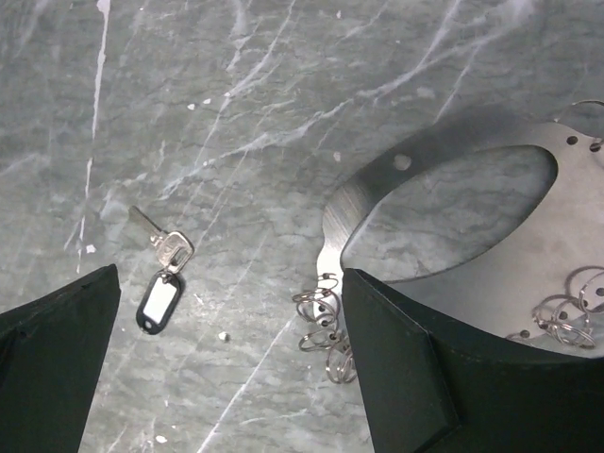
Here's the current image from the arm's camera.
Looking across the image horizontally, which side of the dark tag are the gripper fingers on?
Answer:
Right.
Moving the gripper 14 centimetres ahead, are its fingertips carried past the dark tag?
Answer:
Yes.
